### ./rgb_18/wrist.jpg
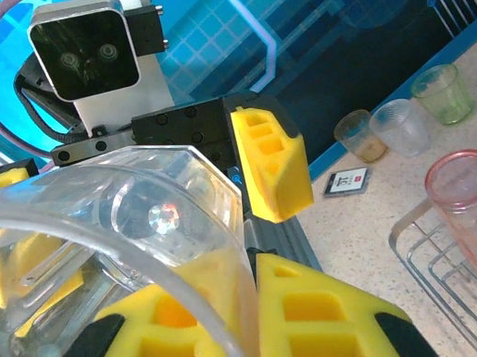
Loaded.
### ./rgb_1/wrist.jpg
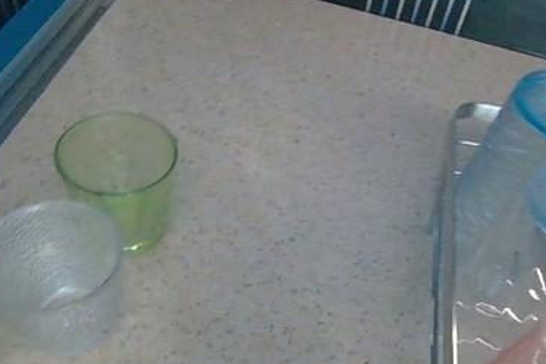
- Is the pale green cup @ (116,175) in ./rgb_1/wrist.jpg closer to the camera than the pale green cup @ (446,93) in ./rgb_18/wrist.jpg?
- yes
